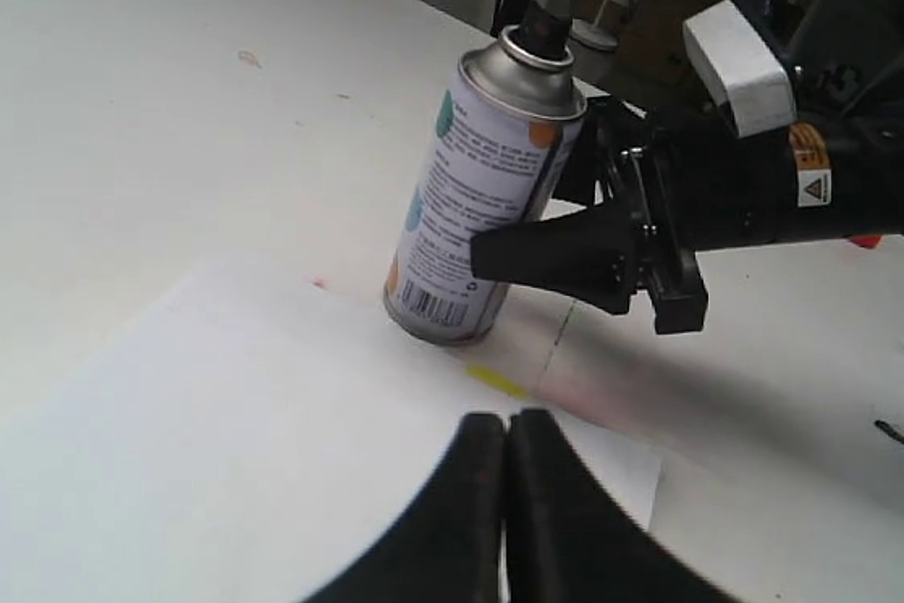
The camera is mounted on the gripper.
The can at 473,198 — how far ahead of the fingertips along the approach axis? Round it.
0.22 m in the pointing direction.
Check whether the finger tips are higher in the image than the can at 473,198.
No.
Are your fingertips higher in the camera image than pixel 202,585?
Yes.
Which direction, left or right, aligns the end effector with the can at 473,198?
Going by the photo, left.
